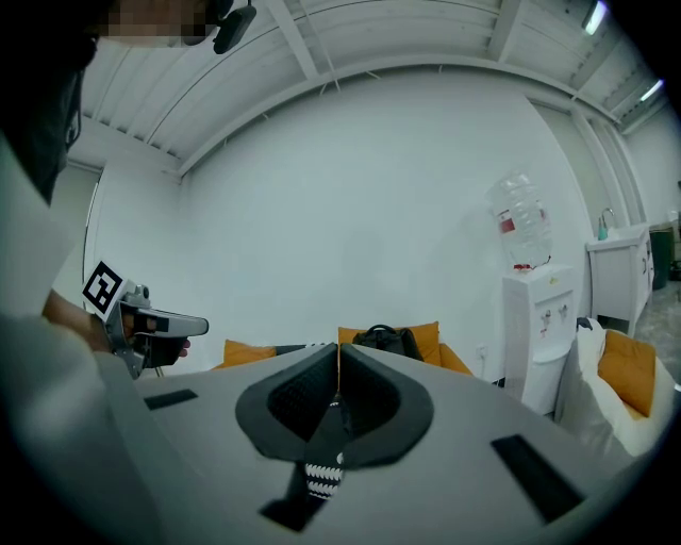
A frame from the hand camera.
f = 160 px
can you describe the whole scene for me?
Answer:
it's a wide fisheye view of a white-walled room with a beamed ceiling, with dark gripper fingers in front over a grey surface. a person on the left is holding a grey handheld device with a black and white square marker on it. along the back and right there are orange cushions, a black bag, a water dispenser and a white sink cabinet.
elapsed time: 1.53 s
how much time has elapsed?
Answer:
1.53 s
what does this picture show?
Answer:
a gripper's view of a bright white room where someone on the left holds a device with a square marker, with seating and a water dispenser further back.
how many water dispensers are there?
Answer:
just one
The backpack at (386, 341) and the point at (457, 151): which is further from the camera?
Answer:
the point at (457, 151)
